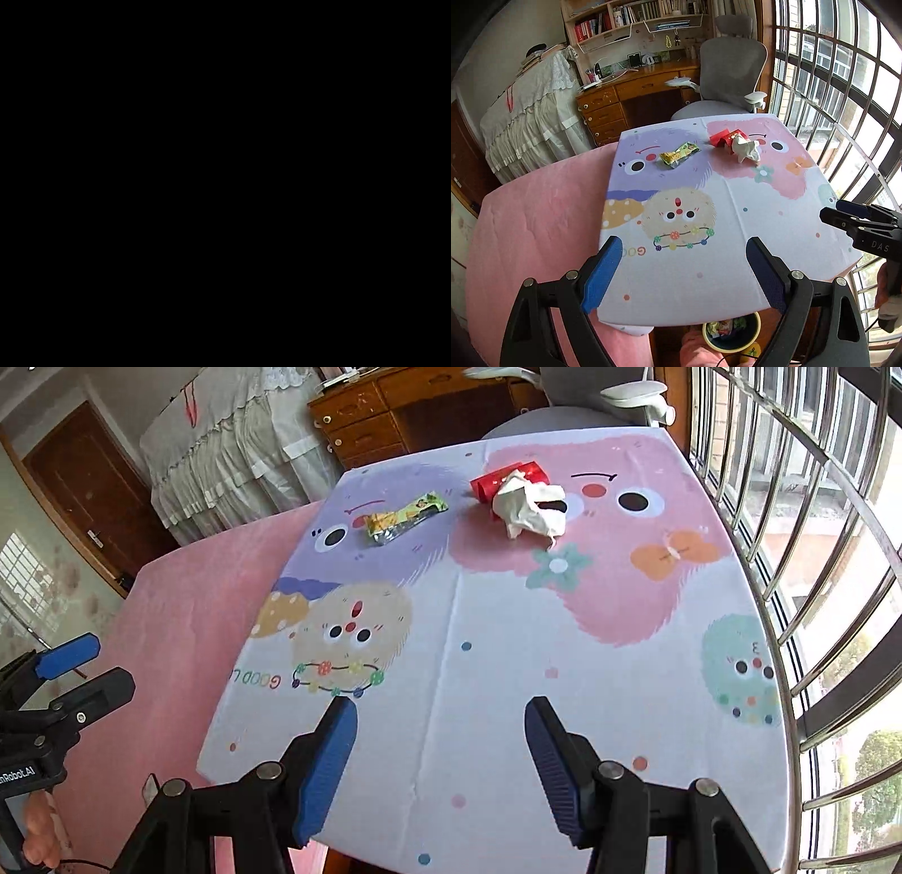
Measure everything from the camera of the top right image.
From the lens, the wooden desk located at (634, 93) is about 115.6 cm away.
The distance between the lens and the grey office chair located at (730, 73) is 90.2 cm.
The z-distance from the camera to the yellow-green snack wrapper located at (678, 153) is 50.5 cm.
